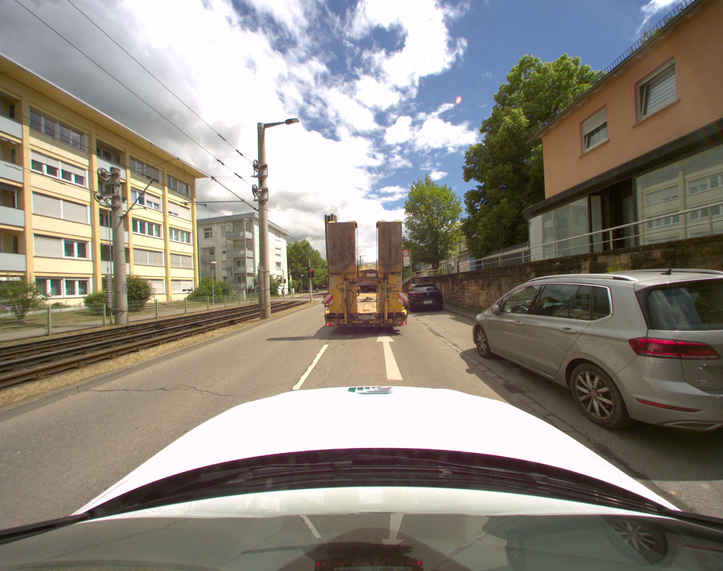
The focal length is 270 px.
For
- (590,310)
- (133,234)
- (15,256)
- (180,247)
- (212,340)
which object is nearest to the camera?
(590,310)

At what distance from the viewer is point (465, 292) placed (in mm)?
13682

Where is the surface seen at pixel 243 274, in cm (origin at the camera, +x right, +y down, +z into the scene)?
(-2082, -151, 4590)

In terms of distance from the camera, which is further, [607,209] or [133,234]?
[133,234]

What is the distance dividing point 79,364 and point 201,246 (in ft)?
159

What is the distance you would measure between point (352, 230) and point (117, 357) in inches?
275

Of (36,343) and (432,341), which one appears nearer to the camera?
(432,341)

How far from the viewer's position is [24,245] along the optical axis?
1640cm

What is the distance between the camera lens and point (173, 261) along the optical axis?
2750 centimetres

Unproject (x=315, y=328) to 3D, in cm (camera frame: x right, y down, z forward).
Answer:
(-186, 159, 985)

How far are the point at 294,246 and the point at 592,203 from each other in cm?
6148

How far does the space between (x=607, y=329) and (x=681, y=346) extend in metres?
0.49

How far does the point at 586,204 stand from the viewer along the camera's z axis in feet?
32.2

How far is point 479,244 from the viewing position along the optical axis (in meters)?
17.1

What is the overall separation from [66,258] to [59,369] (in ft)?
63.3

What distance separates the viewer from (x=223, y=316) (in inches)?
676

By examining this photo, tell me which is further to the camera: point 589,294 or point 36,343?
point 36,343

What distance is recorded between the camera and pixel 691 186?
266 inches

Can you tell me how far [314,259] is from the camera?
66.4m

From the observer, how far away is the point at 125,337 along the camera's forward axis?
33.4 feet

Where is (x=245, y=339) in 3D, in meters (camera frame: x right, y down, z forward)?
(-3.57, 1.62, 7.96)

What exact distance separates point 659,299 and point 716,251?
2.57 meters

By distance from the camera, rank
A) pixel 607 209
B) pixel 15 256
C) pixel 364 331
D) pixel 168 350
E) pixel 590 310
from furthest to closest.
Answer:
pixel 15 256, pixel 607 209, pixel 364 331, pixel 168 350, pixel 590 310
